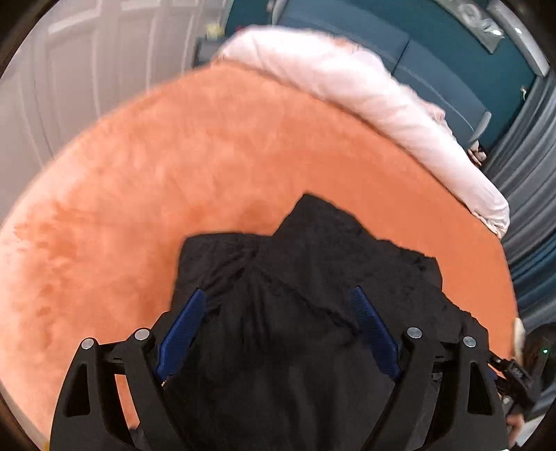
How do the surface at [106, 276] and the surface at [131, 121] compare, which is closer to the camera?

the surface at [106, 276]

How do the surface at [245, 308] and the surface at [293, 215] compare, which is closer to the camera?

the surface at [245, 308]

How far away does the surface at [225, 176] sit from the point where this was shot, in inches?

12.0 inches

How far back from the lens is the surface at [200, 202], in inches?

10.5 inches

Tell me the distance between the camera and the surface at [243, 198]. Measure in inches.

11.6 inches

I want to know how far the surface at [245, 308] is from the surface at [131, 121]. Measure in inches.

15.4 inches

